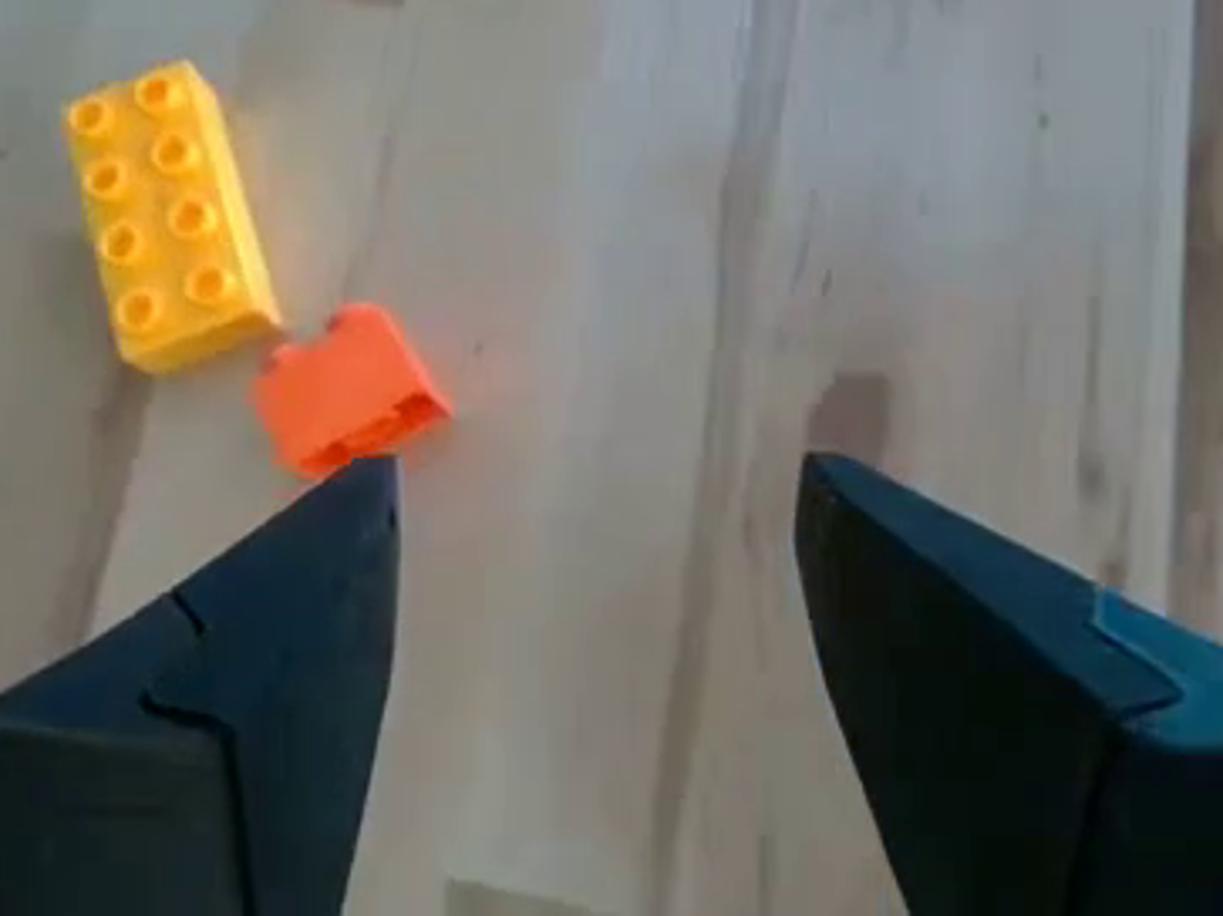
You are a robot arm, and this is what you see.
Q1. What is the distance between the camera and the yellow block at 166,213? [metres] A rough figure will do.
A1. Approximately 0.24m.

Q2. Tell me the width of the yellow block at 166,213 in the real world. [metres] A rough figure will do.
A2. Approximately 0.03m.

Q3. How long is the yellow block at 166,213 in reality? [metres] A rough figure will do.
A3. Approximately 0.07m.

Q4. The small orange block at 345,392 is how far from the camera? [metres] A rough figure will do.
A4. Approximately 0.22m.

